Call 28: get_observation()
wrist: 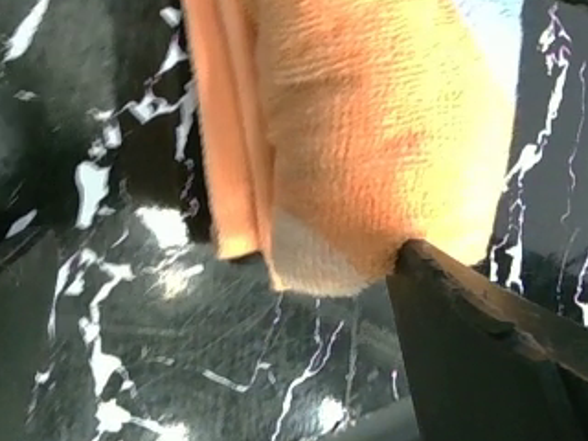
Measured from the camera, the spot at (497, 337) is 3.9 inches away.
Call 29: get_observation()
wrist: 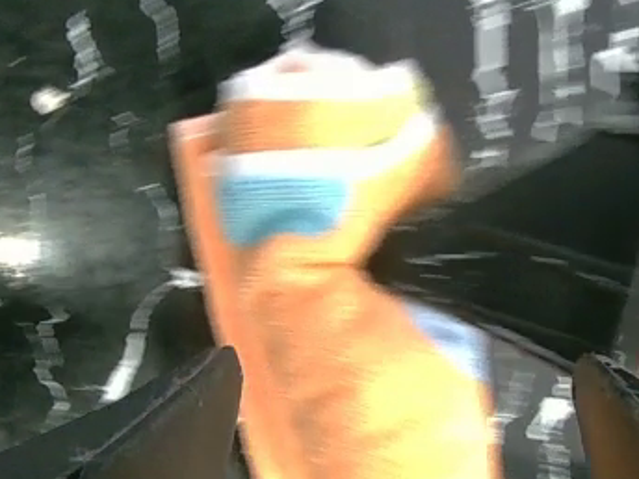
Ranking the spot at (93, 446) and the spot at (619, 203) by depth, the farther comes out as the spot at (619, 203).
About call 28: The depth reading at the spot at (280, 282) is 6.9 inches.
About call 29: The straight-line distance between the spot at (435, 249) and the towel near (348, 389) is 1.7 inches.
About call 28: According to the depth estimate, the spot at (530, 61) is 9.5 inches from the camera.
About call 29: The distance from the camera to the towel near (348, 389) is 7.3 inches.
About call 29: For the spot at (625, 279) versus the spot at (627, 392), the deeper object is the spot at (625, 279).
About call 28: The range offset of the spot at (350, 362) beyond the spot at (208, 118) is 2.5 inches.
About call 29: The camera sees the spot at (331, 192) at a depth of 6.9 inches.
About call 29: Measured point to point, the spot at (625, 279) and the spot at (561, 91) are 5.8 inches apart.
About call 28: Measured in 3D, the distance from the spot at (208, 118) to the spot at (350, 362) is 3.9 inches.
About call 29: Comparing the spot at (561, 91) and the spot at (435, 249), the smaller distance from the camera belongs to the spot at (435, 249).
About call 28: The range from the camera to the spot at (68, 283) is 6.2 inches.
